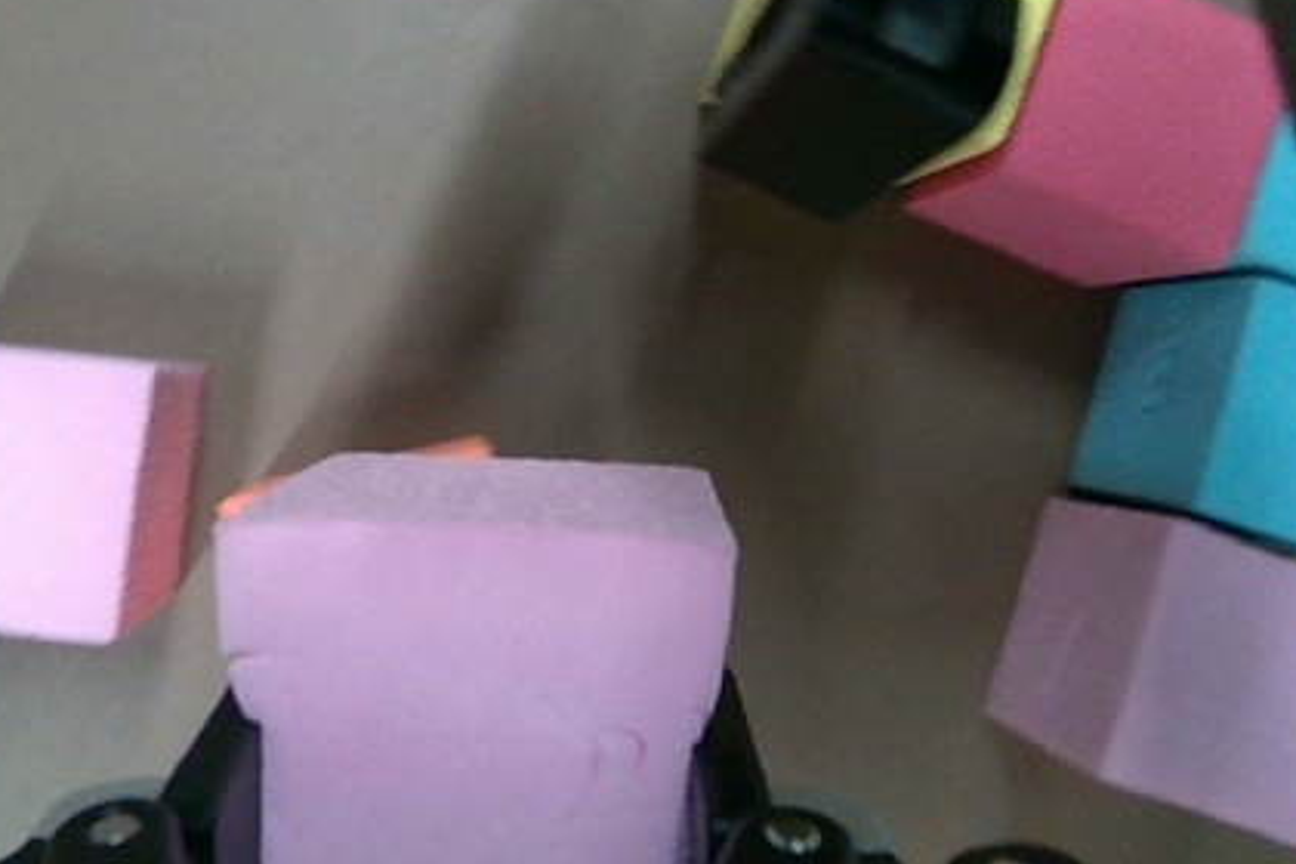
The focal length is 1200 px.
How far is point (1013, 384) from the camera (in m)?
0.338
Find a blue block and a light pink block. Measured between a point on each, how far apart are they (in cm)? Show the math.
Blue block: at (1272, 408), depth: about 28.3 cm
Light pink block: at (1183, 661), depth: about 27.9 cm
Difference in the image plane: about 6.4 cm
Depth difference = 28.3 - 27.9 = 0.4 cm
Distance = sqrt(difference in the image plane^2 + depth difference^2) = sqrt(6.4^2 + 0.4^2) = 6.4 cm
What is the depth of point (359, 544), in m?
0.135
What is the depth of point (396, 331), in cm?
32.1
